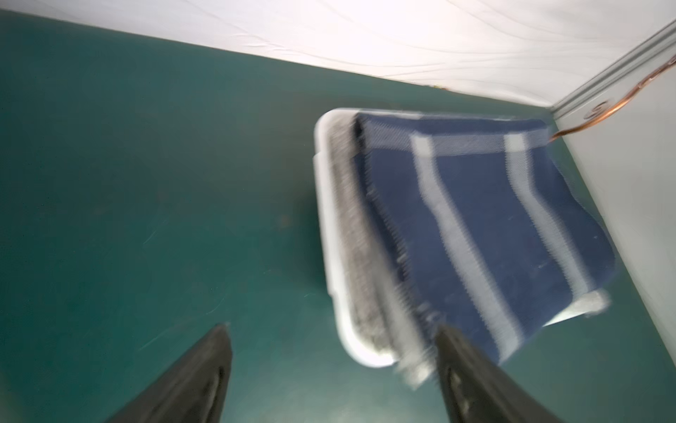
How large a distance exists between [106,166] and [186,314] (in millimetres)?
204

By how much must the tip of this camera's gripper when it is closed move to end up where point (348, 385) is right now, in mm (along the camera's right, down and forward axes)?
(15, 150, 190)

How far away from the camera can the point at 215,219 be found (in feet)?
1.01

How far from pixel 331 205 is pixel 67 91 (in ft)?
1.29

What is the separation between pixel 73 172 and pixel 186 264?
0.574ft

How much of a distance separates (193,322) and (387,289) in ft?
0.73

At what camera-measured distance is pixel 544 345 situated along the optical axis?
1.210 ft

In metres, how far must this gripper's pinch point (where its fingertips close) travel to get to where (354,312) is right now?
0.13

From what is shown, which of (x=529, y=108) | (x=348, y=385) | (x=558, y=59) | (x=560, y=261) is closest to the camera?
(x=560, y=261)

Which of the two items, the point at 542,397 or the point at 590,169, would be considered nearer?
the point at 542,397

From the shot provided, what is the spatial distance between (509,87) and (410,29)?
307mm

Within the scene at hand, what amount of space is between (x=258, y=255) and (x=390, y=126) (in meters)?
0.22

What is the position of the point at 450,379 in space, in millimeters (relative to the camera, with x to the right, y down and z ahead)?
(43, 60, 88)

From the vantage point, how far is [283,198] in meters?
0.34

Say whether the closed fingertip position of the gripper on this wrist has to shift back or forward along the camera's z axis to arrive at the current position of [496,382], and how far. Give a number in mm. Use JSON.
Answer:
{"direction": "back", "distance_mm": 29}

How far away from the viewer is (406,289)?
0.597 ft

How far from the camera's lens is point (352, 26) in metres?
0.41

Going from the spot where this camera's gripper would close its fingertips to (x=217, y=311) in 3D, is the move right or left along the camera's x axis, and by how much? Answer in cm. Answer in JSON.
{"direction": "left", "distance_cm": 13.7}

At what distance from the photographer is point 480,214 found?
0.23 metres

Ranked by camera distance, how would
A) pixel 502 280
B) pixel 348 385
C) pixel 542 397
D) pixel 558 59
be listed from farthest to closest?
pixel 558 59
pixel 542 397
pixel 348 385
pixel 502 280

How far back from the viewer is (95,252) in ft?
0.87

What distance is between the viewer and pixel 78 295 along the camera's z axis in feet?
0.82

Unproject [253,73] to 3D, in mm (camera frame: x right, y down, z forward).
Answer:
(-142, -216, 408)

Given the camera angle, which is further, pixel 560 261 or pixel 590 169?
pixel 590 169

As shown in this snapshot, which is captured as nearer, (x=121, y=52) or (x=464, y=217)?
(x=464, y=217)

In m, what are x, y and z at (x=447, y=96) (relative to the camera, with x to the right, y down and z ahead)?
(0.246, -0.230, 0.519)

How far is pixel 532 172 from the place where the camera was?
10.77 inches
